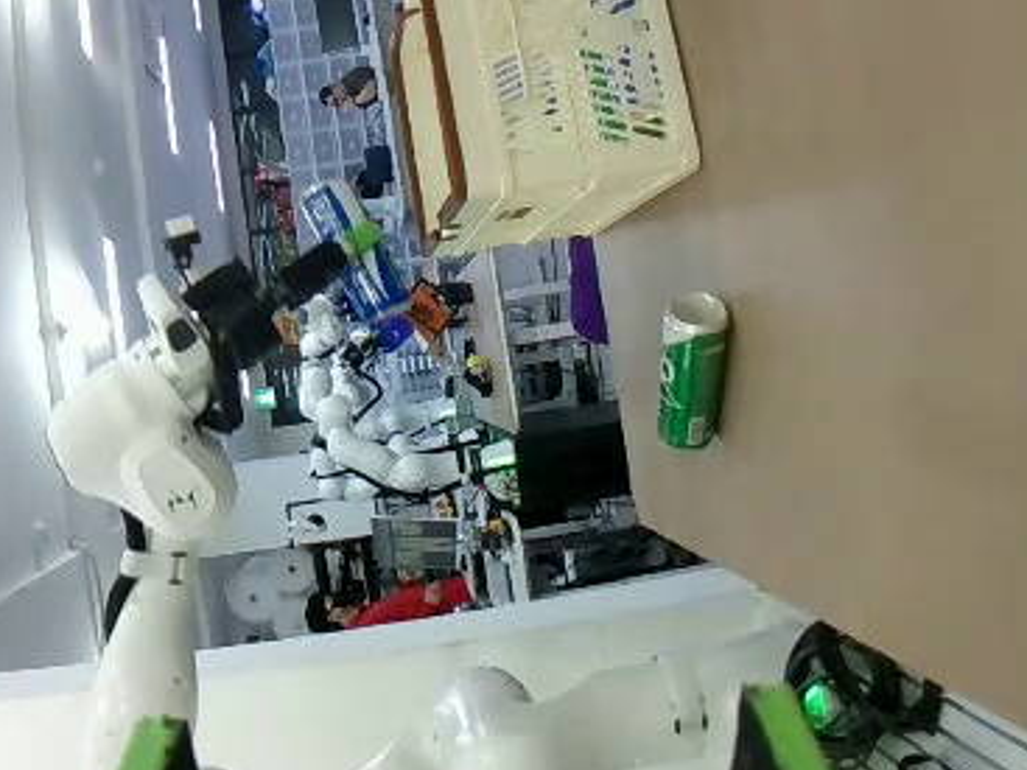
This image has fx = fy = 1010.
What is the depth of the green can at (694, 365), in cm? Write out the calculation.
Actual size: about 13.3 cm
Endpoints: (690, 450), (698, 296)
Size in pixels = sqrt((698 - 690)^2 + (450 - 296)^2) = 154 px
Distance = focal length * actual size / size in pixels = 1010 * 13.3 / 154 = 87.2 cm
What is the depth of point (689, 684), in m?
0.958
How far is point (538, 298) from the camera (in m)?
4.353
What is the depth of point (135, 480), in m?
0.858
